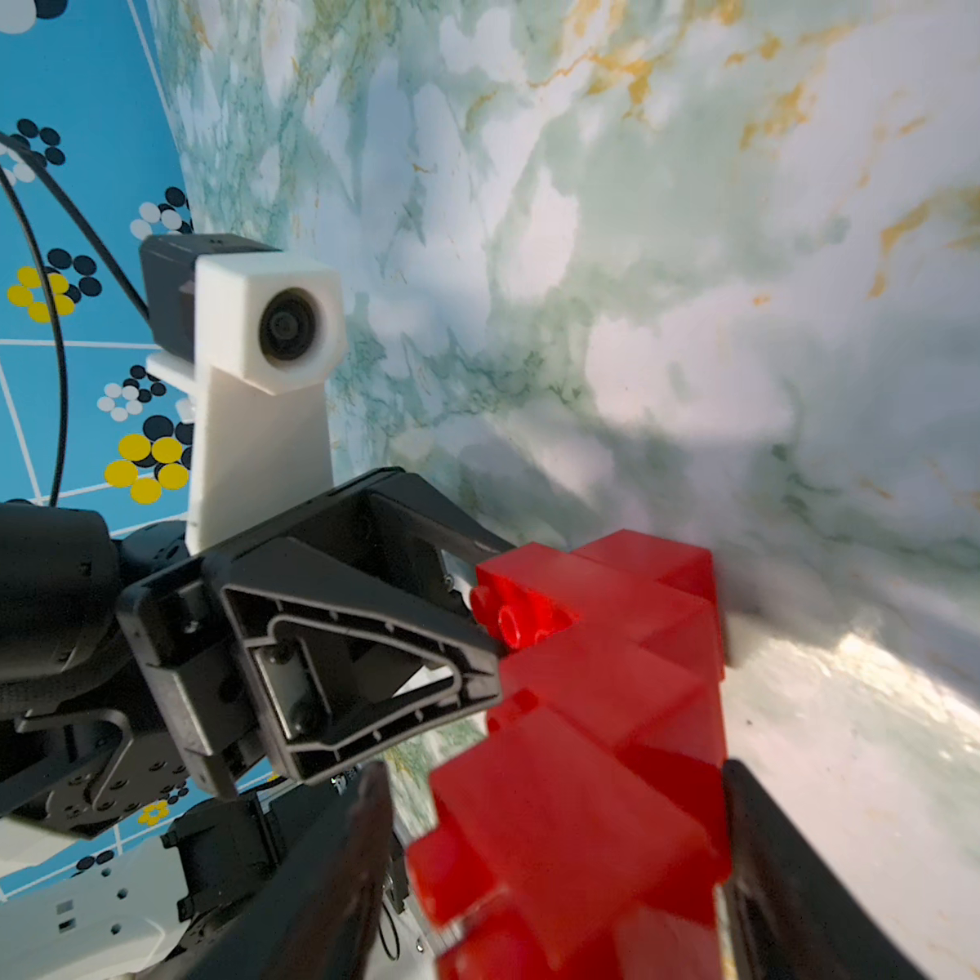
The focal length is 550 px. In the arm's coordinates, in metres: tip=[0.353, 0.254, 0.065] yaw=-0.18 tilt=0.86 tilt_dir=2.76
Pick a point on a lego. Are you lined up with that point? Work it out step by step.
Lego: at (581, 815)
Going straight down, the gripper lands at: (720, 659)
Gap right in the picture: about 0.018 m, after correcting for the viewing angle (in raw pixels, the point is left of the landing spot)
Gap up in the picture: about 0.017 m, after correcting for the viewing angle (in raw pixels, the point is below the landing spot)
Picture right, in the arm's axes = (cos(yaw), sin(yaw)) = (cos(-0.18), sin(-0.18)) = (0.984, -0.179)
Picture up, in the arm's axes = (-sin(yaw), cos(yaw)) = (0.179, 0.984)
Move = gap right * picture right + gap up * picture up = 0.018 * (0.984, -0.179) + 0.017 * (0.179, 0.984) = (0.021, 0.014) m
New position = tip + move = (0.353, 0.254) + (0.021, 0.014) = (0.374, 0.268) m
Length of the move = sqrt(0.021^2 + 0.014^2) = 0.025 m
Lined up (within 0.02 m)? 0.025 >= 0.02, so no
